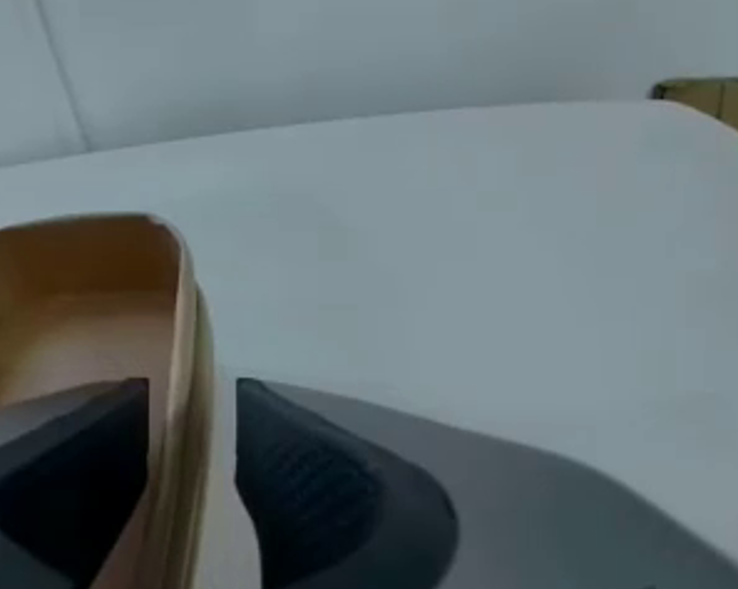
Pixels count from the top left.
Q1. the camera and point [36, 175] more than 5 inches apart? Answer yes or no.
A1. Yes.

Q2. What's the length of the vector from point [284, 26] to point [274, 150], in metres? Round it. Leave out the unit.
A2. 0.18

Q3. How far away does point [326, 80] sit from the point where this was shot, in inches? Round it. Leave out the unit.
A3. 18

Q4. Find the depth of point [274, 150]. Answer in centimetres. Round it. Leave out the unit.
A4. 37

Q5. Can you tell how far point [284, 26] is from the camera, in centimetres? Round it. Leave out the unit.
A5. 39

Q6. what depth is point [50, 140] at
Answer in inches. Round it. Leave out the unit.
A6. 15

